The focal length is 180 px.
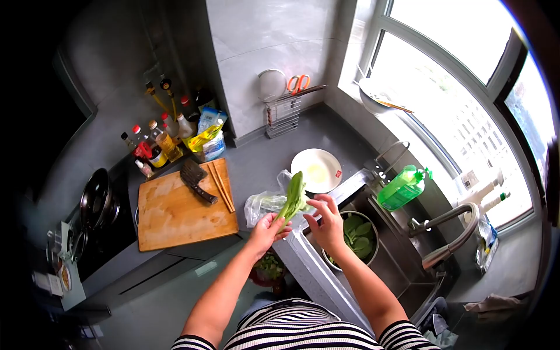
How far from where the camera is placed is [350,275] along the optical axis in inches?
13.69

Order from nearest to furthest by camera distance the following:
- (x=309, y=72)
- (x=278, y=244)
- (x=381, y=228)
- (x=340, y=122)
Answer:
1. (x=278, y=244)
2. (x=309, y=72)
3. (x=381, y=228)
4. (x=340, y=122)

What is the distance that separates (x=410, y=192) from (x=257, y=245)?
526mm

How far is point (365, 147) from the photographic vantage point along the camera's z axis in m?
0.816

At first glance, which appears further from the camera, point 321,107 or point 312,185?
point 321,107

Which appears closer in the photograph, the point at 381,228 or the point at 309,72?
the point at 309,72

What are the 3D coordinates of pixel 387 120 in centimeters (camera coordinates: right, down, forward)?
(43.1, -26.0, 65.0)

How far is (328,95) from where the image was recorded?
0.809 meters

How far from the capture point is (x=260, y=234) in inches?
16.26

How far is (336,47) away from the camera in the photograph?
0.578 m

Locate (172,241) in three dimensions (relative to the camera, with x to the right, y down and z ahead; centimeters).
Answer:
(-44.1, 23.2, 56.5)

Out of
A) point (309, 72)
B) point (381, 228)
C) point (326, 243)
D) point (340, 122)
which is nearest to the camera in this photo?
point (326, 243)

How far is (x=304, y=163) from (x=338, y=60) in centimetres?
49.2

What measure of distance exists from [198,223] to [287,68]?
685 millimetres

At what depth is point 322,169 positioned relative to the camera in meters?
0.732

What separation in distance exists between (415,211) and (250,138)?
0.813 meters

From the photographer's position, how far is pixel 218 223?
1.996 feet

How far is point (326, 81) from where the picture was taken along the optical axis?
2.509 feet

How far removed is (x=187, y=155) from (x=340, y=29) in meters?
0.863

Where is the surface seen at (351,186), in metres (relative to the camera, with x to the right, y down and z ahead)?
(0.271, 0.019, 0.720)

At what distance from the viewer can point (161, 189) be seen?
25.92 inches

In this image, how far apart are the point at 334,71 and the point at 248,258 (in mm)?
810
